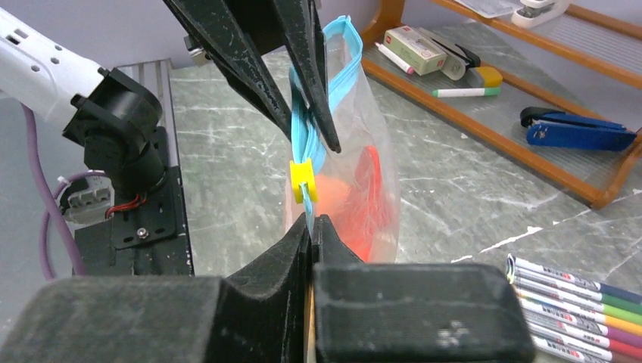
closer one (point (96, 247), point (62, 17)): point (96, 247)
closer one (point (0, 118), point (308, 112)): point (308, 112)
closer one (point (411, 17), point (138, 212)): point (138, 212)
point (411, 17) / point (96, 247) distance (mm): 702
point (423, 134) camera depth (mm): 526
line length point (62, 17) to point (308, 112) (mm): 589
